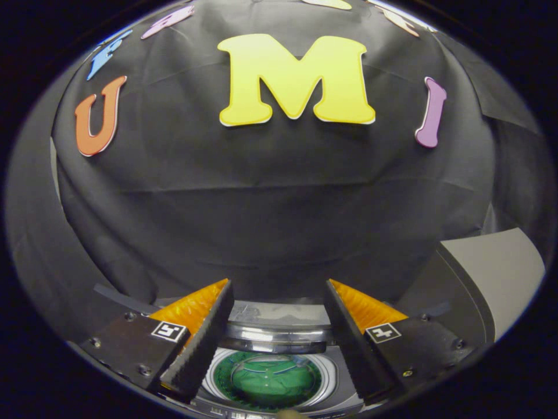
<question>From where this photo was taken, how far away is the black cloth wall @ <278, 203>, in cm? Just the number.</question>
<answer>50.6</answer>
<question>What distance is the spot at <118, 229> from the camera at, in cm? Just the number.</question>
<answer>52.5</answer>
<question>How far does the spot at <300, 145> lie from the point of view of this shot, in cm? Just the number.</question>
<answer>42.2</answer>
<question>Please estimate how far the black cloth wall @ <278, 203> lies from the spot at <300, 145>. [cm] Just the number.</question>
<answer>18.2</answer>
<question>The spot at <123, 205>: less than 20 centimeters from camera?</question>
<answer>No.</answer>
